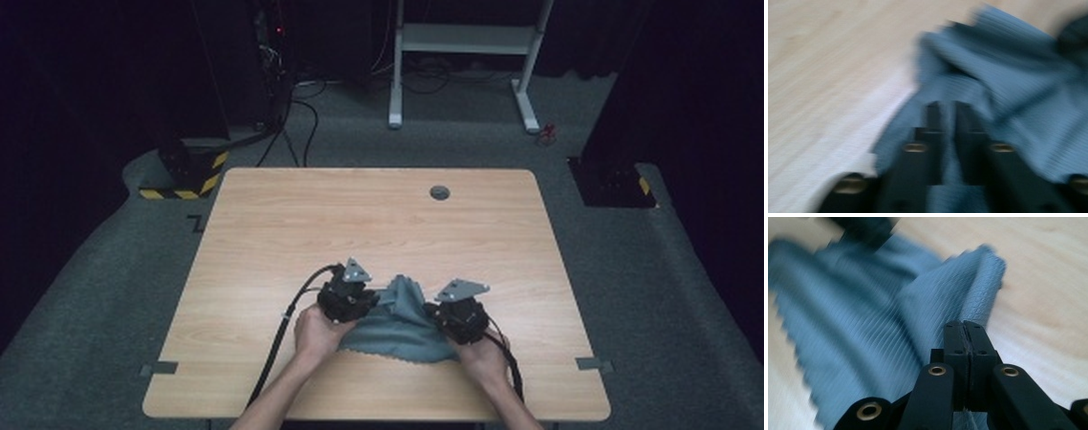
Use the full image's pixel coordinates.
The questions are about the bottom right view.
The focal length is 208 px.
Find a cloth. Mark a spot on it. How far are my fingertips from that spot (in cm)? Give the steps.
Where the fingertips would meet: at (960, 343), depth ~ 11.2 cm
Cloth: at (861, 321), depth ~ 14.7 cm
Ahead = object depth - fingertip depth = 14.7 - 11.2 = 3.5 cm
Right of the fingertips ~ -6.8 cm
Down from the fingertips ~ -1.4 cm
Distance = sqrt(ahead**2 + right**2 + down**2) = sqrt(3.5**2 + (-6.8)**2 + (-1.4)**2) = 7.8 cm
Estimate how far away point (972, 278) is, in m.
0.15
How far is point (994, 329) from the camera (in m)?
0.16
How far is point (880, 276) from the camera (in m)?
0.17
